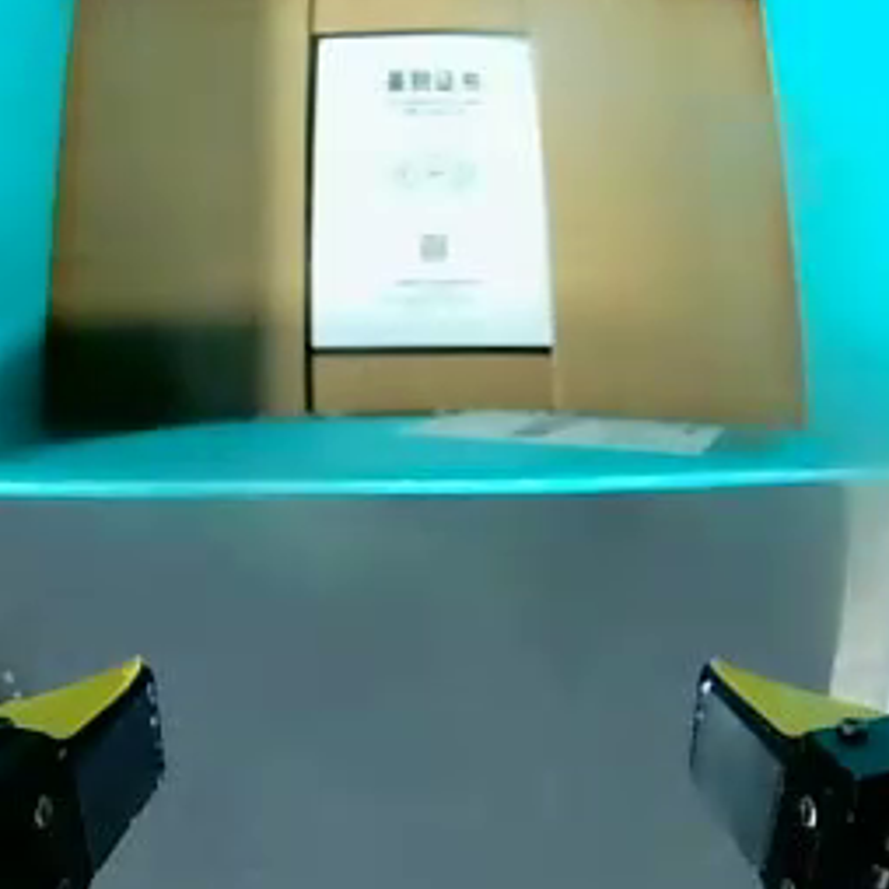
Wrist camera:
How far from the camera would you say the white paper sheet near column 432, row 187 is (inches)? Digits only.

13.7

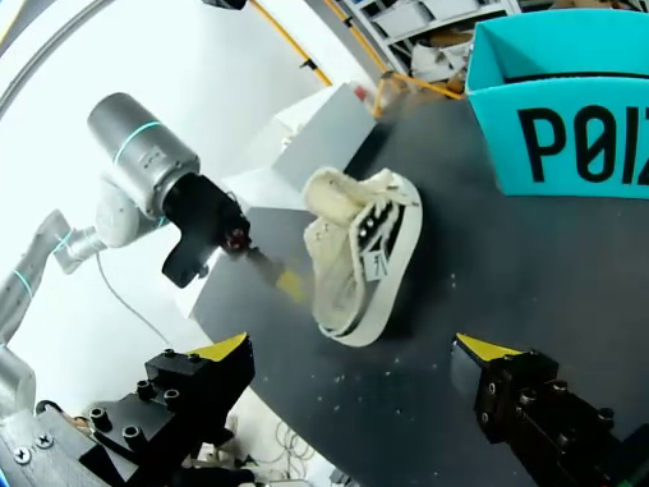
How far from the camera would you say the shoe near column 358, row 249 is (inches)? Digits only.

11.7

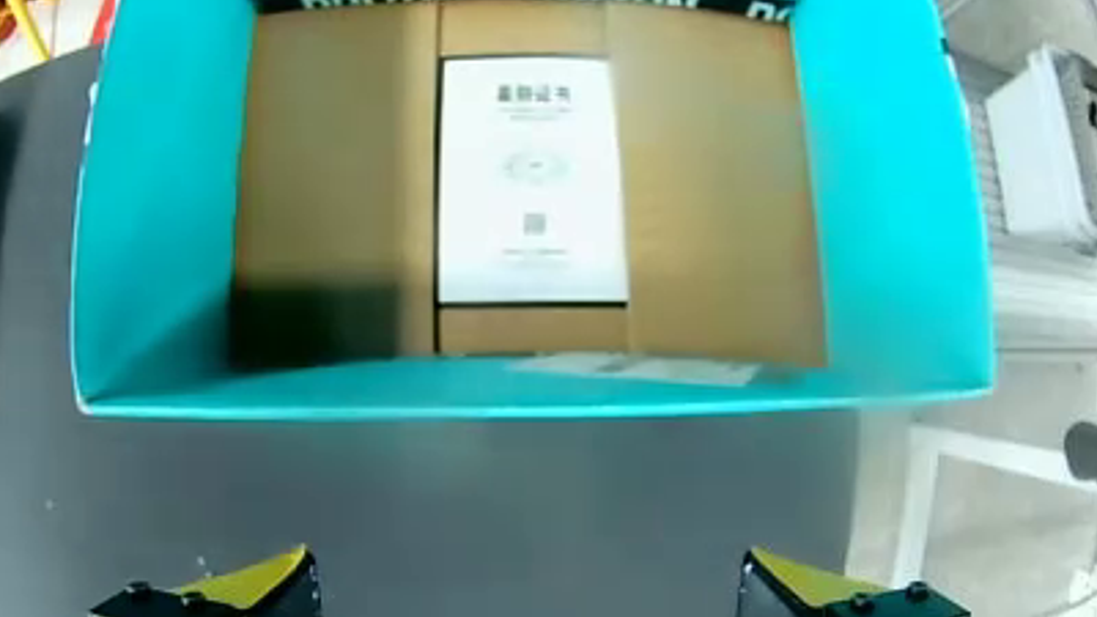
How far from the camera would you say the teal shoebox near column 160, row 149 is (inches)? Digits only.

9.8

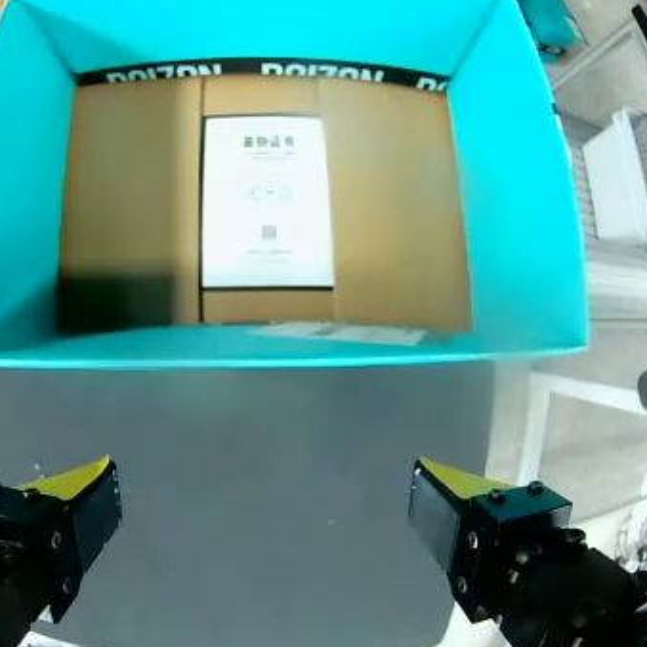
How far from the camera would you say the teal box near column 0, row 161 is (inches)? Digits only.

9.3

